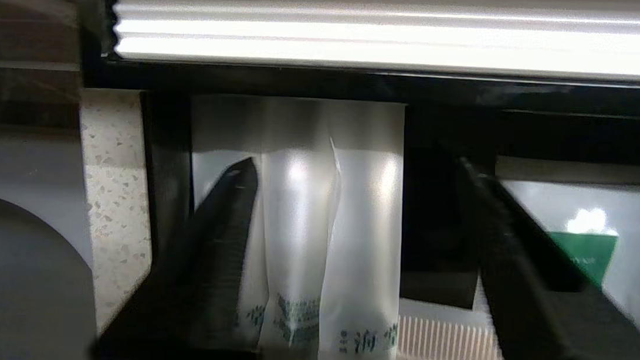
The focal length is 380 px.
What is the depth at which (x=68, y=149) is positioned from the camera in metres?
0.431

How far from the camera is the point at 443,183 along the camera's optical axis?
0.144 metres

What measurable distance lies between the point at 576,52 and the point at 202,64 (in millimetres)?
88

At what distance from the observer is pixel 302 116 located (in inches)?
5.07

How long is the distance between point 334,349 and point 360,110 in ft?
0.287

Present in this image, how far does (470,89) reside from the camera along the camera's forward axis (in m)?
0.089

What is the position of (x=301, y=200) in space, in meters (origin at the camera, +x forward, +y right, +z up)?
(0.135, -0.007, -0.007)

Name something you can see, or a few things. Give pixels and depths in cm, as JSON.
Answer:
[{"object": "pale comb", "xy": [449, 342], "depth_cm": 14.9}, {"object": "green-labelled packet", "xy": [584, 251], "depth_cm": 14.0}]

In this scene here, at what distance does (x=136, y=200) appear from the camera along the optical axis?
17.8 centimetres

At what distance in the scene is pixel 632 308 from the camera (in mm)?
144

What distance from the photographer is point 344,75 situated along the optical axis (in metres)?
0.092

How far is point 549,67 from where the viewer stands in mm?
87

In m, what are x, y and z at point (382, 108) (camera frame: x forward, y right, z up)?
(0.125, 0.020, 0.023)

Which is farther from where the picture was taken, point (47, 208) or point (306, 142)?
point (47, 208)

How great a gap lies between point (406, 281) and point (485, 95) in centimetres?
8.9

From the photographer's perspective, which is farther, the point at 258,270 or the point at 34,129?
the point at 34,129

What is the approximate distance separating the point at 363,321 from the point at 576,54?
0.346 feet

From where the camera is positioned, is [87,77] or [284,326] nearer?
[87,77]
